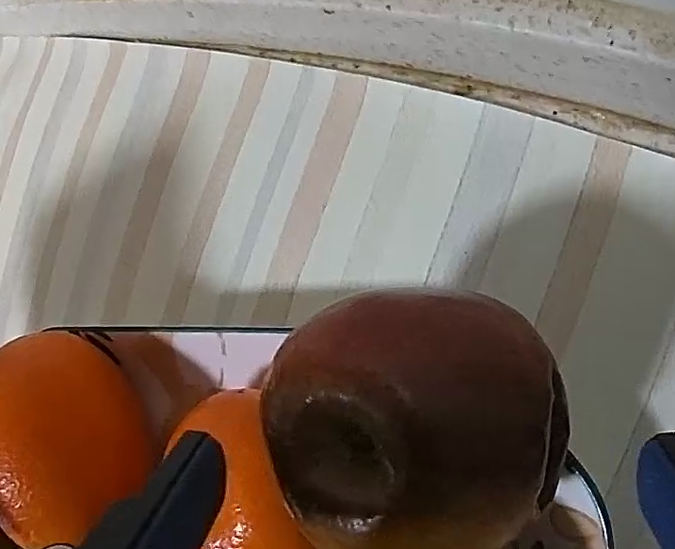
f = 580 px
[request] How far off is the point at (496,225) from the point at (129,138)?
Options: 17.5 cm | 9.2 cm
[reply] 17.5 cm
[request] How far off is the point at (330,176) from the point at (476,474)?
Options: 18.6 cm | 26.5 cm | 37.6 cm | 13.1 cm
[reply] 13.1 cm
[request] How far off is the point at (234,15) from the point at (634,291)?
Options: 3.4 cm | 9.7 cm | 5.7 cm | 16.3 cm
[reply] 16.3 cm
